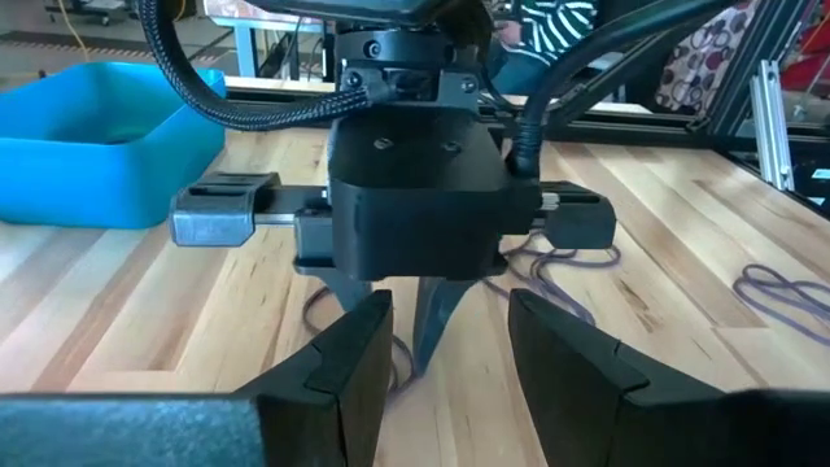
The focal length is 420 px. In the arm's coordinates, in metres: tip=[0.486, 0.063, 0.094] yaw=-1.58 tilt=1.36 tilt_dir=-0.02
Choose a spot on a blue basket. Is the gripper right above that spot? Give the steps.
Blue basket: pixel (87, 182)
Where the gripper would land: below the image
Gap right in the image ≈ -0.218 m
Gap up in the image ≈ 0.158 m
Image right, in the arm's axes = (cos(yaw), sin(yaw)) = (cos(-1.58), sin(-1.58)) = (-0.009, -1.000)
Image up, in the arm's axes = (-sin(yaw), cos(yaw)) = (1.000, -0.009)
Move = gap right × image right + gap up × image up = -0.218 × (-0.009, -1.000) + 0.158 × (1.000, -0.009) = (0.160, 0.217) m
Goal = tip + move = (0.486, 0.063) + (0.160, 0.217) = (0.646, 0.280) m
Distance to move = √(0.160² + 0.217²) = 0.270 m
Lined up (within 0.02 m)? 0.270 ≥ 0.02, so no
